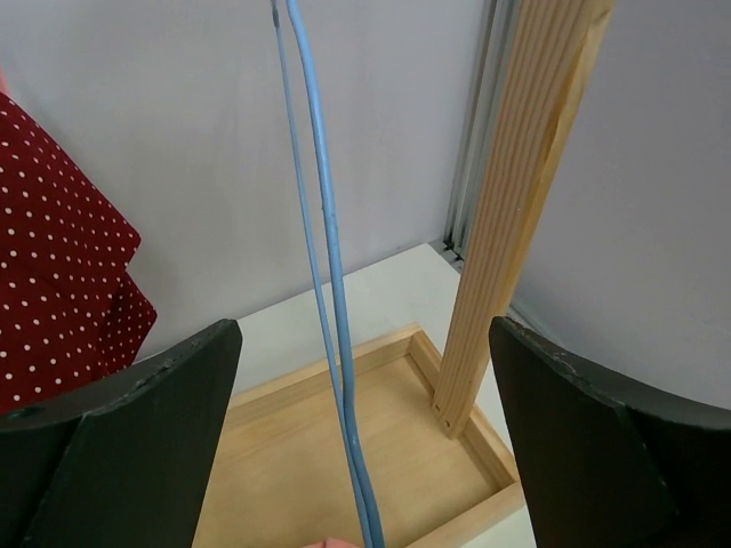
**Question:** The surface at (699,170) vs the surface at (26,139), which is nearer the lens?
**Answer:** The surface at (26,139)

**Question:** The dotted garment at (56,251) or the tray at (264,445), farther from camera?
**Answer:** The tray

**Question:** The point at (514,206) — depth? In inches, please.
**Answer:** About 11.4 inches

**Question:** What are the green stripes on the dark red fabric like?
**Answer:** The dark red fabric has small white dots, not green stripes.

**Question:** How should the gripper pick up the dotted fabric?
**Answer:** Pinch a loose fold of it gently and lift slowly so it doesn't snag.

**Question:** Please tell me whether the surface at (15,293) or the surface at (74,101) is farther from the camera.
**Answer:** The surface at (74,101)

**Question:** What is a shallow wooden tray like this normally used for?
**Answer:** Holding or carrying things

